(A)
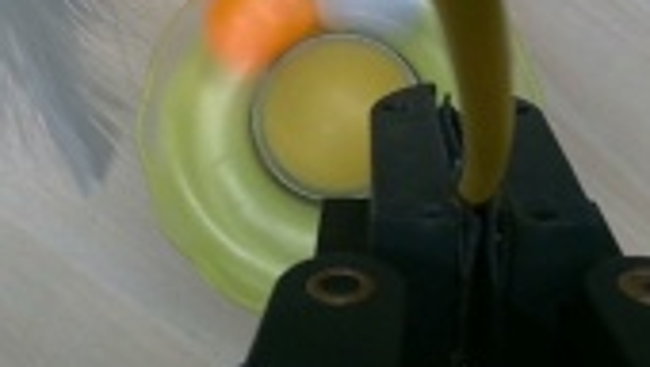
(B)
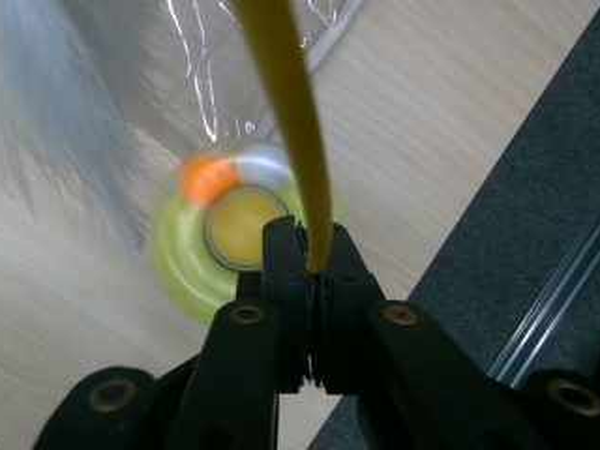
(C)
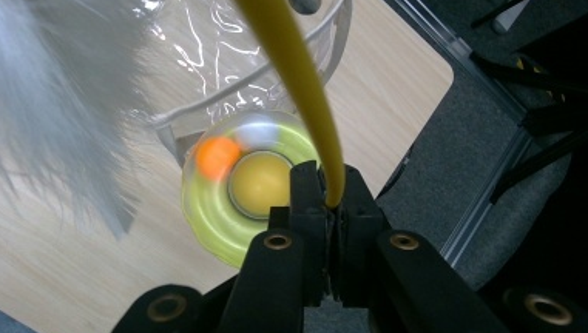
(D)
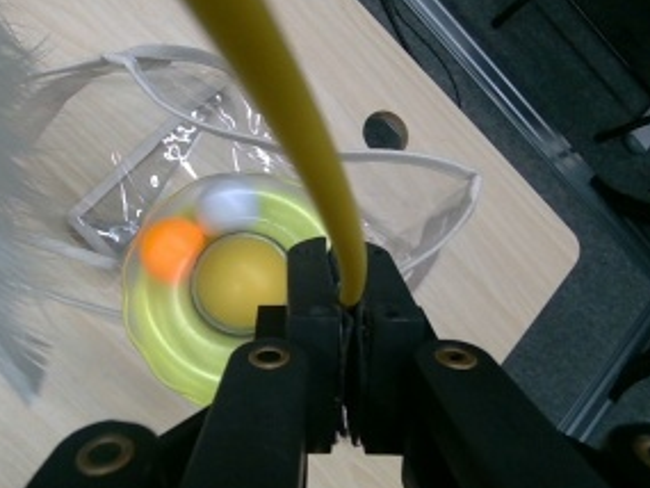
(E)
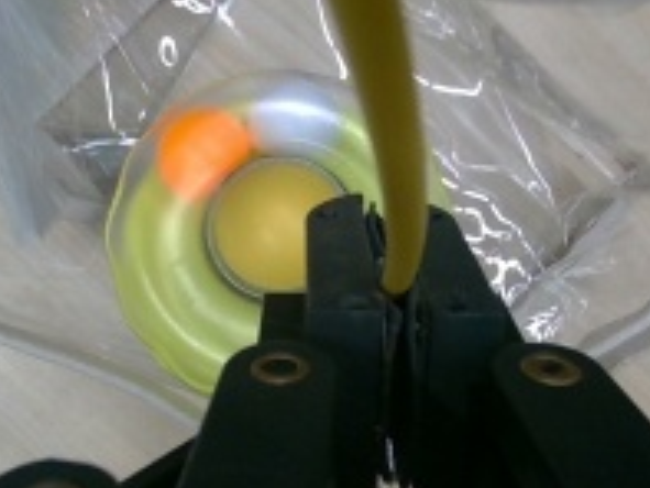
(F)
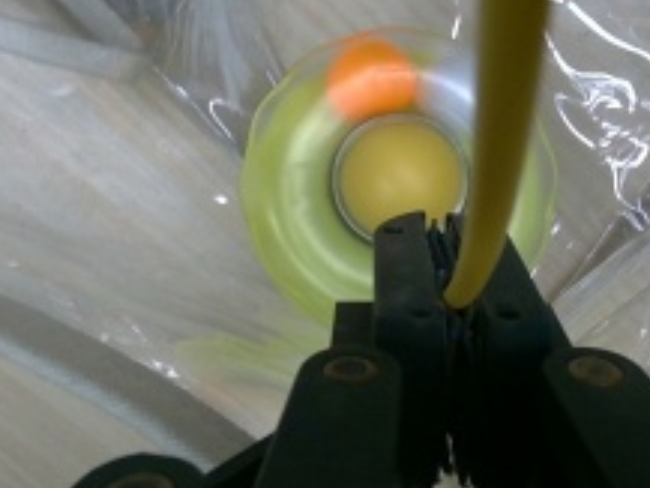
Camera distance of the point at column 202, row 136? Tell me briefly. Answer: It's 248 mm away.
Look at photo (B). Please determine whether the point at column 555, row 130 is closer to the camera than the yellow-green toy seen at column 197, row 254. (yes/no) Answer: No
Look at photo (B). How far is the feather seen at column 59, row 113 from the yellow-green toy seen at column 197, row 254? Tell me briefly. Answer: Around 177 mm, point to point.
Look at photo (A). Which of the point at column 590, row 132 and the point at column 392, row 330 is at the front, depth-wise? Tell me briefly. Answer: The point at column 392, row 330 is closer.
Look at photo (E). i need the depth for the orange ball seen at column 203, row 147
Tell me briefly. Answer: I'd say 163 mm.
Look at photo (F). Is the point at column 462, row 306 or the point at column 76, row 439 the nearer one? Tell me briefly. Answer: The point at column 462, row 306, I think.
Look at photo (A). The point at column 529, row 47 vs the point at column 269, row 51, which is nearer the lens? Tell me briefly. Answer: That's the point at column 269, row 51.
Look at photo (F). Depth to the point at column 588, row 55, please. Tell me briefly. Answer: Roughly 242 mm.
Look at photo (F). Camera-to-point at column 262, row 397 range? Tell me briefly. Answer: Roughly 272 mm.
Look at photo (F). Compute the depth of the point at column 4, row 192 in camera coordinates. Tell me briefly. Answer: 253 mm from the camera.
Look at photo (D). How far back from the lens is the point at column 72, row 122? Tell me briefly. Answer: Approximately 423 mm.
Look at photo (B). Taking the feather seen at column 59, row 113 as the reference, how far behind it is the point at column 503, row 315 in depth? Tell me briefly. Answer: Looks like 819 mm.
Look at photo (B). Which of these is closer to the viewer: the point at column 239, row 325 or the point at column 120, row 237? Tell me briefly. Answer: That would be the point at column 239, row 325.
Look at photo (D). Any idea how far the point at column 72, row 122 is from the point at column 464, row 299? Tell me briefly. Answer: About 413 mm, straight-line.
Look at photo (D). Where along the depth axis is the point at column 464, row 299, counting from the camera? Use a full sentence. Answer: The camera is 519 mm from the point at column 464, row 299.
